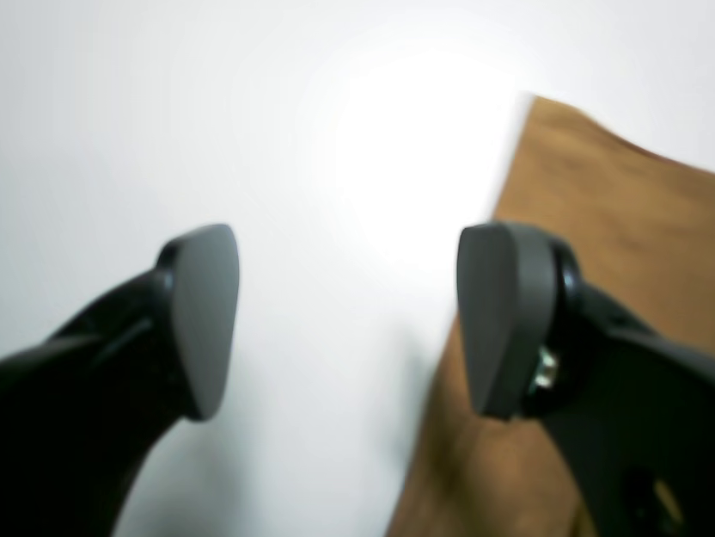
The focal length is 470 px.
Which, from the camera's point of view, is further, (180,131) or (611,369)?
(180,131)

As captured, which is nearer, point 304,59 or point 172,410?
point 172,410

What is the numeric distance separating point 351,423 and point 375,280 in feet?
0.185

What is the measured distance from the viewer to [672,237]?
170mm

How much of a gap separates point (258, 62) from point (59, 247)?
0.122 m

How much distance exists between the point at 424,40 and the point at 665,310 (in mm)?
140

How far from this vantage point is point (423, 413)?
174 mm

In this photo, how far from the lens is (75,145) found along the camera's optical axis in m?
0.217

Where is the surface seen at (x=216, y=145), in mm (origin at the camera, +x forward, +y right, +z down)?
(204, -61, -53)

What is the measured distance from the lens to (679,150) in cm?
17.2

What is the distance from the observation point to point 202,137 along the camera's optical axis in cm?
20.6

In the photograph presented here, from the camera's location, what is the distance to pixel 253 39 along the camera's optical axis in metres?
0.208

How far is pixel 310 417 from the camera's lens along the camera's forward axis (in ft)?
0.595

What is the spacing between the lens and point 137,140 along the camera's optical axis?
0.694ft

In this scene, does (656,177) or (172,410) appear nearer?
(172,410)

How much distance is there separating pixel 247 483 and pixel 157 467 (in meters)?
0.040

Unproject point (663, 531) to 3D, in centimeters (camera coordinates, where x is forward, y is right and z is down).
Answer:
(6.3, 4.2, 3.6)

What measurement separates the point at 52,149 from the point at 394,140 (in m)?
0.160

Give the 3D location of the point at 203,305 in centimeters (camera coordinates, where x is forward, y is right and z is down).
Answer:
(8.9, -2.9, 0.7)

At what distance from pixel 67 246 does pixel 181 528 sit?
13.2 cm

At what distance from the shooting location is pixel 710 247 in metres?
0.168
